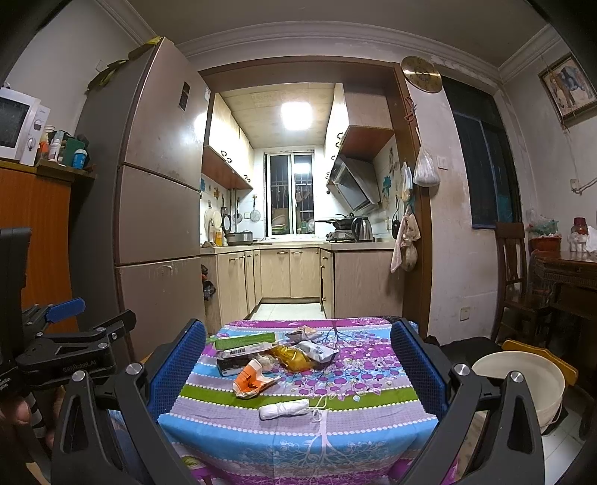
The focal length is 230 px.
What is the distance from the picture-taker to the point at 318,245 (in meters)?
2.52

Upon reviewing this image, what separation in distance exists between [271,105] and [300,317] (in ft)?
7.63

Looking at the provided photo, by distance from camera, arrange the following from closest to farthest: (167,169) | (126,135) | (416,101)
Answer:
(126,135) < (167,169) < (416,101)

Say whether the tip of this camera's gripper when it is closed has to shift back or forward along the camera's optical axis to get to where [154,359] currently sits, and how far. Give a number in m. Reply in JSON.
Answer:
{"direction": "back", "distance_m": 0.050}

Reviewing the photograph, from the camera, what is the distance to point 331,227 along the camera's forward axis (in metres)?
3.40

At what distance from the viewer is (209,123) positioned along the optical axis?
1.59m

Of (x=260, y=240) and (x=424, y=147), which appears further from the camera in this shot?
(x=260, y=240)

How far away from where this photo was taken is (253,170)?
10.988 ft

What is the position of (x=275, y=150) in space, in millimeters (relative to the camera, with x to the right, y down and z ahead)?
(-376, -1681, 3372)

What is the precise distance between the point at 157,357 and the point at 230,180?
297.5cm

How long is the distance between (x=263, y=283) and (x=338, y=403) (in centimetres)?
276.5

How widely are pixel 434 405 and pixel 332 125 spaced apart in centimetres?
261.2

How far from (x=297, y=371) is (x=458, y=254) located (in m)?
1.28

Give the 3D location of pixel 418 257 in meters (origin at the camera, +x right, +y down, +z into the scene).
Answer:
(0.739, 0.010, 1.287)

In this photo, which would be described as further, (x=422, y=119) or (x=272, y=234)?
(x=272, y=234)

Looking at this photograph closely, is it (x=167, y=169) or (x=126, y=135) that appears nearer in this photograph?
(x=126, y=135)

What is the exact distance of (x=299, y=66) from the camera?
4.050ft

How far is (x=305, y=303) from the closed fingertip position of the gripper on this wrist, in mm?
2898

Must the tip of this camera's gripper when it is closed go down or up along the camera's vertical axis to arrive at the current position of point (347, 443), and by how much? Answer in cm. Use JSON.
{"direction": "down", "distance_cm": 23.6}

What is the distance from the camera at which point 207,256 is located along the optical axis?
152.1cm

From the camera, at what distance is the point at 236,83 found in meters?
1.38

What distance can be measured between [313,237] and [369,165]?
1.56 m

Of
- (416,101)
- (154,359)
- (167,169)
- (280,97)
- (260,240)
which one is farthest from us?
(260,240)

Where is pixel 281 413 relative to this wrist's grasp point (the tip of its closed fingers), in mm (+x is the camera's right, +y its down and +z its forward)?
(-29, 220, 181)

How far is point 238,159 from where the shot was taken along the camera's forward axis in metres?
2.53

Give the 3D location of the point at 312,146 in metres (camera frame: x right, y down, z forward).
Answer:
(0.207, -1.714, 3.312)

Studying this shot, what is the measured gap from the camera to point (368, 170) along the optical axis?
2.08 m
